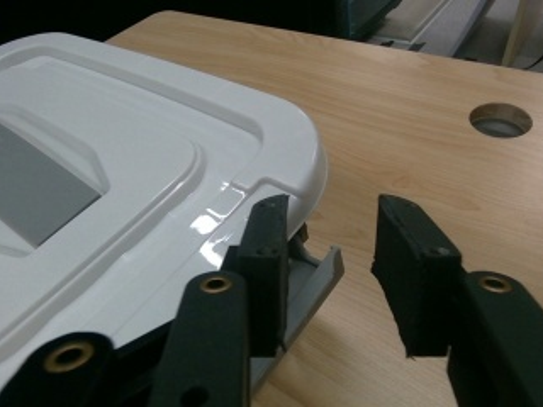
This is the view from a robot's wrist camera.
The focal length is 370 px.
- Depth of the point at (338, 338) from the viewer? No need to be exact.
- 21 centimetres
- What's the z-distance of the point at (419, 34) from the camera? No need to be exact.
- 168 centimetres
- From this vantage point, how far off is the point at (236, 341)? No need to be exact.
- 5 centimetres
- please estimate depth for the point at (197, 155)
No need to be exact.
- 16 centimetres
- Checking: how far is the point at (263, 251) from my camera right now? No need to be exact.
- 7 centimetres
